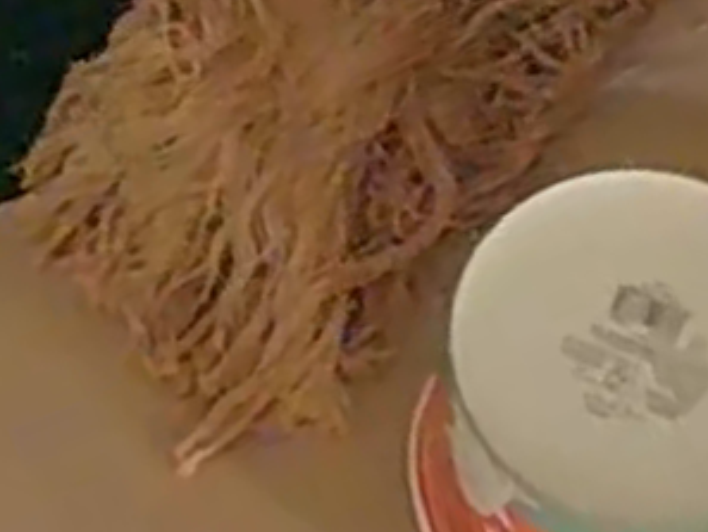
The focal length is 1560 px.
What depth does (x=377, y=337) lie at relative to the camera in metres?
0.683

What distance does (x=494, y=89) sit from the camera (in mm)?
714

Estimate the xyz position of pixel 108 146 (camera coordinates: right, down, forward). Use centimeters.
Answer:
(-11.2, -5.5, 71.3)

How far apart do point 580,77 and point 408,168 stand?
10.0cm

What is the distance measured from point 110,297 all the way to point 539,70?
0.731 ft

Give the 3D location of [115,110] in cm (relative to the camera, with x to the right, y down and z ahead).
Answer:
(-10.9, -7.1, 71.3)

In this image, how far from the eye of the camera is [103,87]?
72.1 cm

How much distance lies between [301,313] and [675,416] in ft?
0.677

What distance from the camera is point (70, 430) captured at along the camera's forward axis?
2.239ft

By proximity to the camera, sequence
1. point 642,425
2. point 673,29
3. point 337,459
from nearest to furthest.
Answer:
1. point 642,425
2. point 337,459
3. point 673,29

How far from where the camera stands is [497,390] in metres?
0.535

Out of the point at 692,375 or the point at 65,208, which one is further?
the point at 65,208

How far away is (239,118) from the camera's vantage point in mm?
697

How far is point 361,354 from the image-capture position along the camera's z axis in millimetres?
681

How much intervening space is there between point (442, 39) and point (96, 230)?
180mm

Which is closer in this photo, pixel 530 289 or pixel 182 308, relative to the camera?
pixel 530 289

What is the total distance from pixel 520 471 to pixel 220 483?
0.182m

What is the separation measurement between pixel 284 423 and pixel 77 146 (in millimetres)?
164

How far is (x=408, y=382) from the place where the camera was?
0.677 m

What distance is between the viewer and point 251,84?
2.292 ft

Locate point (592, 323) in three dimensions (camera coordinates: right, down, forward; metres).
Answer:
(0.083, 0.020, 0.541)

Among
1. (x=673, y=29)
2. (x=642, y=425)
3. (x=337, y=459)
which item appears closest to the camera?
(x=642, y=425)
